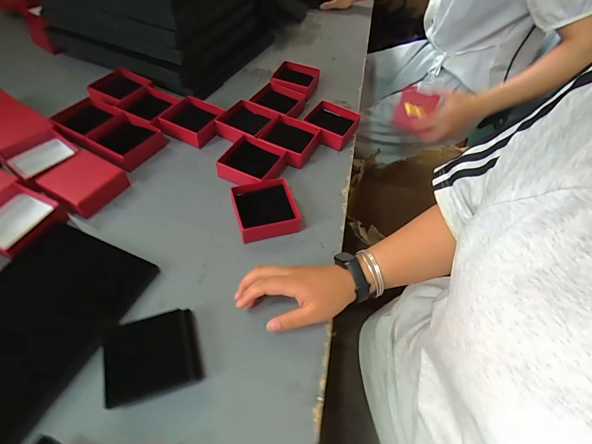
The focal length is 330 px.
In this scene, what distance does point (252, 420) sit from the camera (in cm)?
35.2

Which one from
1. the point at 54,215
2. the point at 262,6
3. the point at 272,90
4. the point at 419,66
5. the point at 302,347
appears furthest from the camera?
the point at 419,66

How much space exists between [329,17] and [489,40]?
0.458m

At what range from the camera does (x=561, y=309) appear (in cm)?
21.0

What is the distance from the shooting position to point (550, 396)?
207mm

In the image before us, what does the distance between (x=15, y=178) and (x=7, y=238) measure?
0.294ft

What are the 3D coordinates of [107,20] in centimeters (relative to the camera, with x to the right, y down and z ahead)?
(-39.4, -42.1, 69.5)

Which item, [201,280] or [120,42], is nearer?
[201,280]

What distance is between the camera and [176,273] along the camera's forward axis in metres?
0.448

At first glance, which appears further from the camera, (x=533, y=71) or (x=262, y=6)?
(x=262, y=6)

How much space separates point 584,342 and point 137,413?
0.379 meters

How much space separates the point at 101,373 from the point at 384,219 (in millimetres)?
940

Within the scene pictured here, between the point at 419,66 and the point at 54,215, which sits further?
the point at 419,66

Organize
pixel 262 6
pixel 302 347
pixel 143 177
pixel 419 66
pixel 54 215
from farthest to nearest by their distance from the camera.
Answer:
pixel 419 66
pixel 262 6
pixel 143 177
pixel 54 215
pixel 302 347

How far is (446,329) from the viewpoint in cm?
28.9

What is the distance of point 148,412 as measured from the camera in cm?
33.8

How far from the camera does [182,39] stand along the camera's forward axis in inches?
25.56

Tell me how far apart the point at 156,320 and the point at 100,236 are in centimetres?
17.2

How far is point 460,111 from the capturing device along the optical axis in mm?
777

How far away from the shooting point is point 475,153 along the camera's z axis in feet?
1.242

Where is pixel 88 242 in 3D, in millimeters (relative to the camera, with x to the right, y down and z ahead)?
(-286, 29, 457)

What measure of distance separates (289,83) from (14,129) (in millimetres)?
507

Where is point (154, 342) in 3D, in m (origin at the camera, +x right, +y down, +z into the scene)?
(-0.157, 0.134, 0.369)
